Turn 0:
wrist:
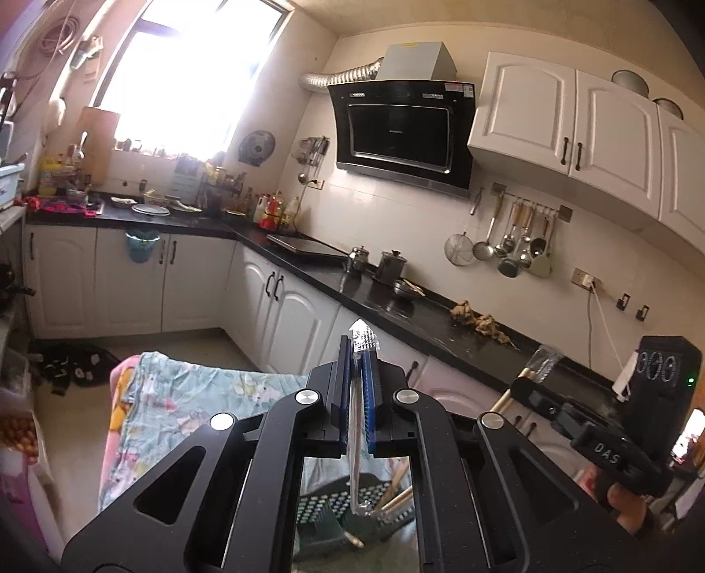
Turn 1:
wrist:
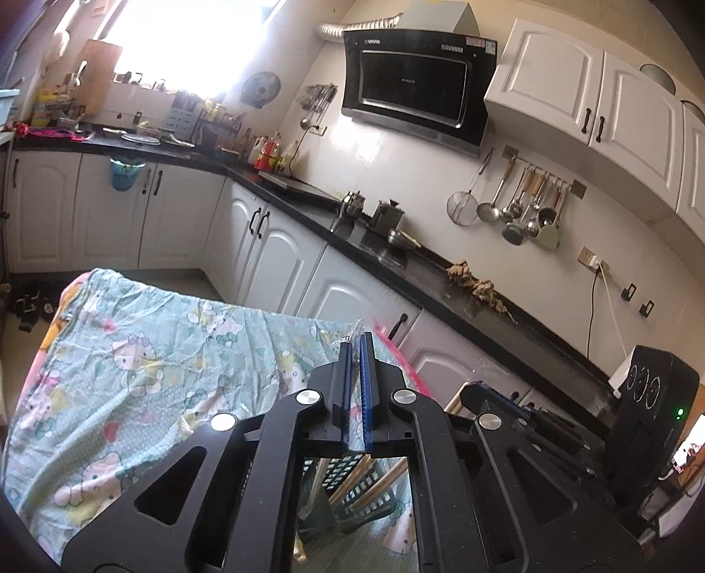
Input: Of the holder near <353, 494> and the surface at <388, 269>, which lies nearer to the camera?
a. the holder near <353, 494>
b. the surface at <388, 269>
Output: a. the holder near <353, 494>
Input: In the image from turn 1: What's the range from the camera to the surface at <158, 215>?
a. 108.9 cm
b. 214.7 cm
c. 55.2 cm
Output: a. 108.9 cm
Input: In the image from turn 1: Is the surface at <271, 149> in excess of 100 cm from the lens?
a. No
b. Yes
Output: b. Yes
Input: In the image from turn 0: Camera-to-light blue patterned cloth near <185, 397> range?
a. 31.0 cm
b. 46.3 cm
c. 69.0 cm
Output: b. 46.3 cm
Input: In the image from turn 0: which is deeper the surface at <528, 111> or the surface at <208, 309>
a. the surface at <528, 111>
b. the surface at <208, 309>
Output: b. the surface at <208, 309>
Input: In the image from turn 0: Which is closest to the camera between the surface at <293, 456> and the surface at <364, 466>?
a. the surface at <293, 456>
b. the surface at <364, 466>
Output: a. the surface at <293, 456>
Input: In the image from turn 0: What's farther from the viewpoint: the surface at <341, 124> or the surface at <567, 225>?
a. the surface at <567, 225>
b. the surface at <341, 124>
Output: b. the surface at <341, 124>
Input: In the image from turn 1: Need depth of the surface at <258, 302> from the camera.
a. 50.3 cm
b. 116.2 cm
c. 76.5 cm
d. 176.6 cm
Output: b. 116.2 cm
